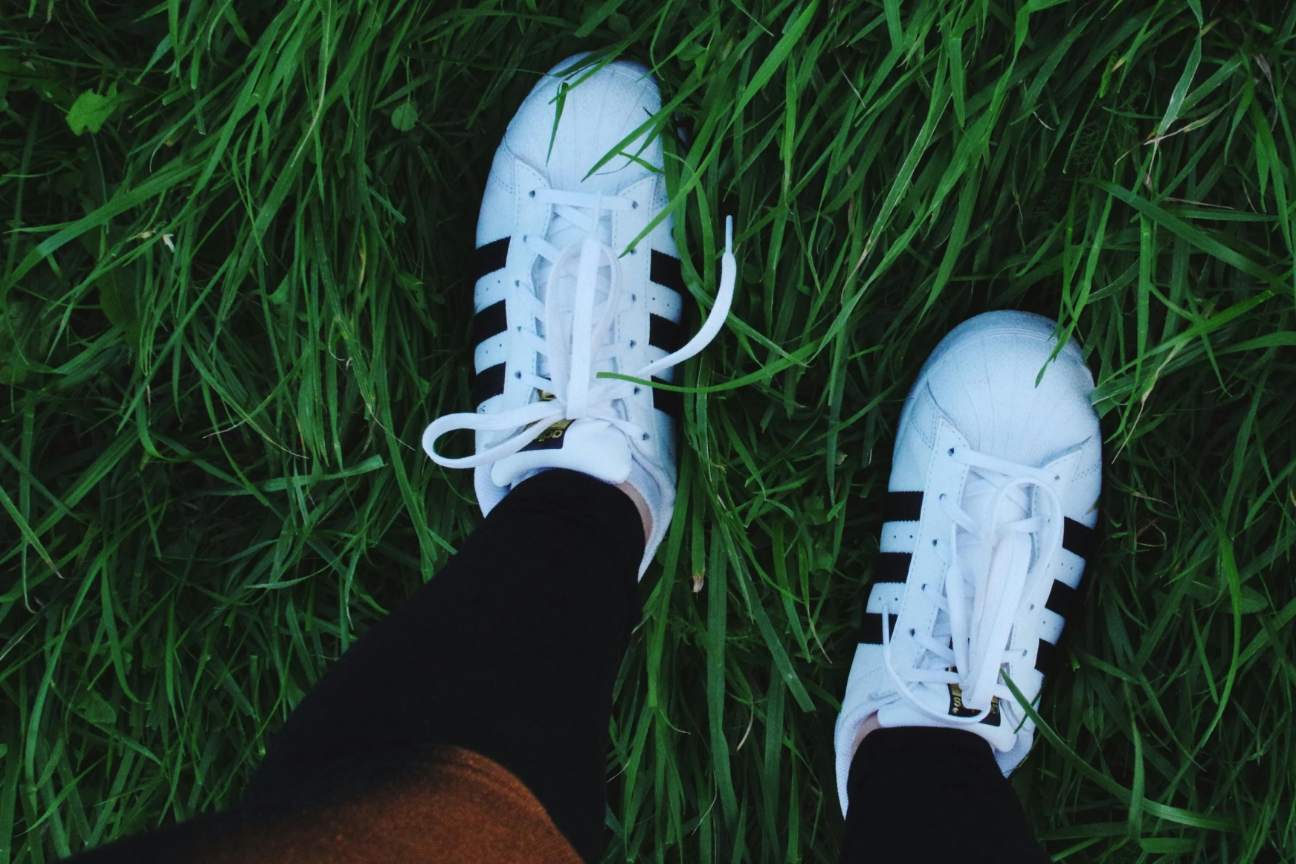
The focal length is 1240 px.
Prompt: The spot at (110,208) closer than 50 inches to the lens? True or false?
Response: True.

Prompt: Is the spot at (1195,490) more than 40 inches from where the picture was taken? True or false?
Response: False.

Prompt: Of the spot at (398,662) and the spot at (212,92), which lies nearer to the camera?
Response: The spot at (398,662).

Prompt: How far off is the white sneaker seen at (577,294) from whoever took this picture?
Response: About 22.5 inches.

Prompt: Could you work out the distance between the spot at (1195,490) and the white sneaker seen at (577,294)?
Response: About 11.6 inches.

